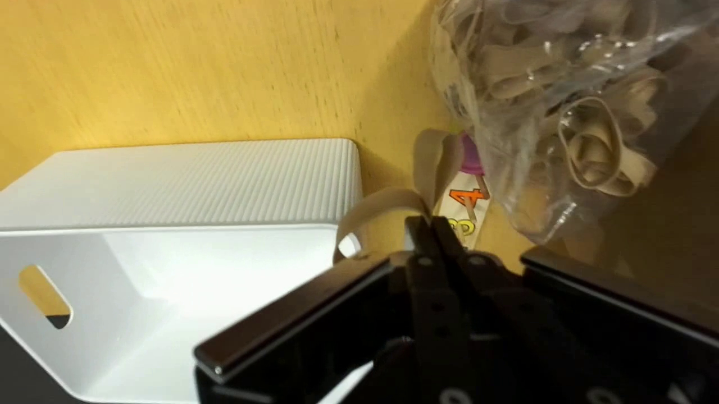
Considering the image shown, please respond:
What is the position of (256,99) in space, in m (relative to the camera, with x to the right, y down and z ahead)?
(-0.105, -0.106, 0.425)

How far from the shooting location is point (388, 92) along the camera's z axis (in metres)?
0.409

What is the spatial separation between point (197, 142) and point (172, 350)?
290 millimetres

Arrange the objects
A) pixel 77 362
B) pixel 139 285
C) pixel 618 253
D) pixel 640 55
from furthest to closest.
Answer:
pixel 139 285 → pixel 77 362 → pixel 618 253 → pixel 640 55

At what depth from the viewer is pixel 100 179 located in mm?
410

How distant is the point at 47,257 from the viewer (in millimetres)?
484

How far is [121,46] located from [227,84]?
0.339 feet

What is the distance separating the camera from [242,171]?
1.292ft

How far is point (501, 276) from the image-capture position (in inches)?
4.54

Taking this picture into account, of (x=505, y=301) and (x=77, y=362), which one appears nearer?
(x=505, y=301)

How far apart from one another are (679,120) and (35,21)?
1.729 feet

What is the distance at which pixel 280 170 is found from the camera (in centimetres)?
39.0

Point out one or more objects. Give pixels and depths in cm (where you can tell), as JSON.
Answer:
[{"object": "printed strip", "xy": [464, 196], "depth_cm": 47.0}, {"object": "bin", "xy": [197, 179], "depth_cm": 39.0}, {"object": "tan rubber band", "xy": [382, 199]}]

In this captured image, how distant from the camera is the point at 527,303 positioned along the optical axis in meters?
0.097

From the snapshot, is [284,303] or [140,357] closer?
[284,303]

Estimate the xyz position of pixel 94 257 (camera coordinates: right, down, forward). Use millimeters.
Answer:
(-354, 74, 552)

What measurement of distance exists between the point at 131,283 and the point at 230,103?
1.153ft

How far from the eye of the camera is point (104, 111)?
0.445 metres
